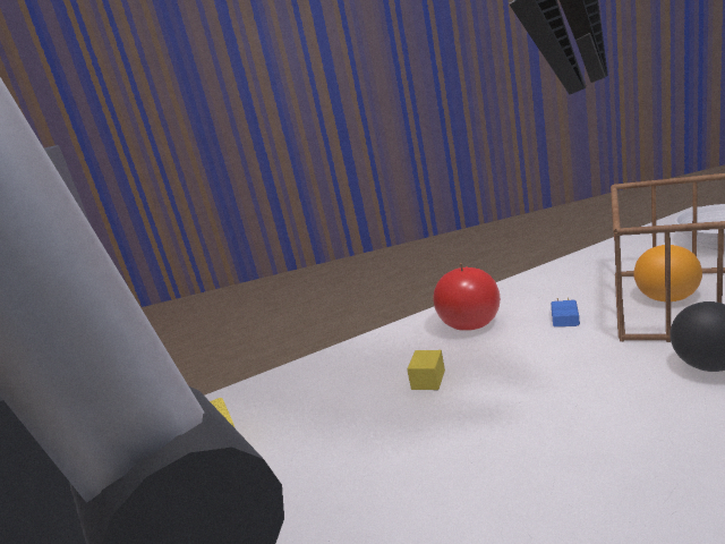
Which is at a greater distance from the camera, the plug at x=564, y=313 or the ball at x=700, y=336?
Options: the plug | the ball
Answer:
the plug
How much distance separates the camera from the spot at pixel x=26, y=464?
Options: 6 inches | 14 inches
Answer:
14 inches
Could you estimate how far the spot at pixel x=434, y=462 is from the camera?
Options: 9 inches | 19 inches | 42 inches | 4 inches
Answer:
19 inches
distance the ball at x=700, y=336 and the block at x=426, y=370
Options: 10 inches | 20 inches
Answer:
10 inches
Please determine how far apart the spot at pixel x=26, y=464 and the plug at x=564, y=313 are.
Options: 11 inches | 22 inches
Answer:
22 inches
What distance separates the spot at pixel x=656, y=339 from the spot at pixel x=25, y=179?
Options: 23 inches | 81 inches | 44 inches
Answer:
23 inches
